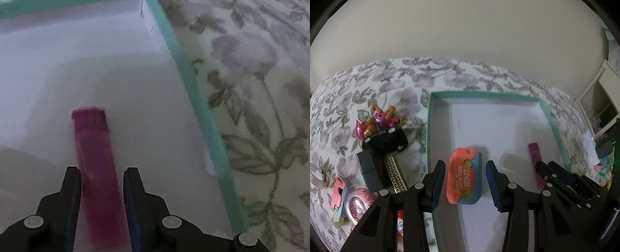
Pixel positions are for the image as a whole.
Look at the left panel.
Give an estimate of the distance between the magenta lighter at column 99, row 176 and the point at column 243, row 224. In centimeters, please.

7.8 cm

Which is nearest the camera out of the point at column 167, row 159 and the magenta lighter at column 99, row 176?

the magenta lighter at column 99, row 176

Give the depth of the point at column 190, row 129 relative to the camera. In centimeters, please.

15.8 cm

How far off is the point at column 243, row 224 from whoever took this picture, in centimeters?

11.2 cm

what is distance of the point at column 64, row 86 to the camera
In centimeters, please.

15.5 cm

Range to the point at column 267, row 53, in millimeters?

208 mm

